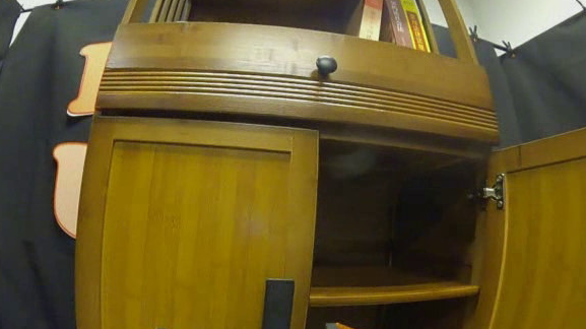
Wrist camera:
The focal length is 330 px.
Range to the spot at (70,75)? 84.6 centimetres
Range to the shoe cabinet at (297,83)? 39.2 centimetres
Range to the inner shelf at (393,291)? 38.4 centimetres
